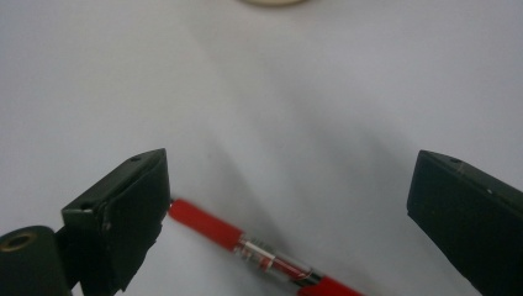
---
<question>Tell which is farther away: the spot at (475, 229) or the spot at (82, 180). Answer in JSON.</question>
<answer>{"value": "spot at (82, 180)"}</answer>
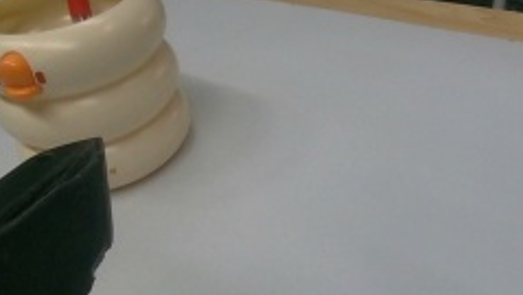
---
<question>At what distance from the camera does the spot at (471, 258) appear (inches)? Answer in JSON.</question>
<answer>{"value_in": 8.4}</answer>
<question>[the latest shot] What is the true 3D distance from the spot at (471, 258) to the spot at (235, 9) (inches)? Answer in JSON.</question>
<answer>{"value_in": 13.1}</answer>
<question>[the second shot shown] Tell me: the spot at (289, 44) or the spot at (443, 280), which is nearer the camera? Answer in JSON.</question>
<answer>{"value": "spot at (443, 280)"}</answer>
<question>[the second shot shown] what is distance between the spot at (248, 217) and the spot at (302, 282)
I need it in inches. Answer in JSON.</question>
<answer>{"value_in": 2.0}</answer>
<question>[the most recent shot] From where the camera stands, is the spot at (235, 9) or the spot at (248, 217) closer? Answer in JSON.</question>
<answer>{"value": "spot at (248, 217)"}</answer>
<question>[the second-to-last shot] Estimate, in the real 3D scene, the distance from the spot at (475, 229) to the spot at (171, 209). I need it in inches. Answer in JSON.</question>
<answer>{"value_in": 5.2}</answer>
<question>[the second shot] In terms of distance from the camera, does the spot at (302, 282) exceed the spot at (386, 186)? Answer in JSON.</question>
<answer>{"value": false}</answer>
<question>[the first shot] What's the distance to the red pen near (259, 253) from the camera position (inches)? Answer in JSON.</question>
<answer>{"value_in": 5.5}</answer>
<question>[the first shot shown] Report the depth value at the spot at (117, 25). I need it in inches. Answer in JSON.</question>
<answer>{"value_in": 7.7}</answer>
